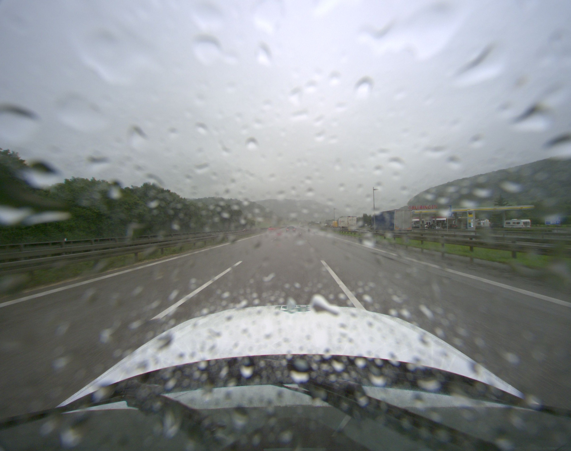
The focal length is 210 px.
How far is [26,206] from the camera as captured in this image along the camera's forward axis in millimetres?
25107

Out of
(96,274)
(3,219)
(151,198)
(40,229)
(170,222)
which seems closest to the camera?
(96,274)

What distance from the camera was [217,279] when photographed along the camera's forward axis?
20.2 ft

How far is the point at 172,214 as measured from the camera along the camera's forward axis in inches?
2063

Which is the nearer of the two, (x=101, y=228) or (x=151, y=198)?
(x=101, y=228)

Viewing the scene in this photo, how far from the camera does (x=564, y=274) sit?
636cm

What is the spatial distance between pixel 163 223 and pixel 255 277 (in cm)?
5394

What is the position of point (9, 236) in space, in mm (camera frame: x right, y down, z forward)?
(-29439, 1300, 22484)

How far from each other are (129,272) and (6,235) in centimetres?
2818

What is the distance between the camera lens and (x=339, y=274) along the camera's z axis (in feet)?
21.8

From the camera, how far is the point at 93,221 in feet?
107

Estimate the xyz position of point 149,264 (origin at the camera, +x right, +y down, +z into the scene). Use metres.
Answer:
(-5.81, 1.66, 8.87)

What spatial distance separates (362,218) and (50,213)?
60929 millimetres

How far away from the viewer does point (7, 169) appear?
22.5 meters

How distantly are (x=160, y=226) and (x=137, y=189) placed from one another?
30.5ft

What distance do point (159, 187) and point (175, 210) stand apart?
6438 mm

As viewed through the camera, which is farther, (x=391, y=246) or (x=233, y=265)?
(x=391, y=246)

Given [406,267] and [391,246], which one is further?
[391,246]

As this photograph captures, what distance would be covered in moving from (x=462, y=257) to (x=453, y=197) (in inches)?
424

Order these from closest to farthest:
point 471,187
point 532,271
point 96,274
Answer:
point 532,271 < point 96,274 < point 471,187

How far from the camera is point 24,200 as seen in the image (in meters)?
25.1

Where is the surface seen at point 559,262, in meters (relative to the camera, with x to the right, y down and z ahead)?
(9.00, 1.26, 7.13)

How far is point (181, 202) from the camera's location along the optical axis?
57287mm
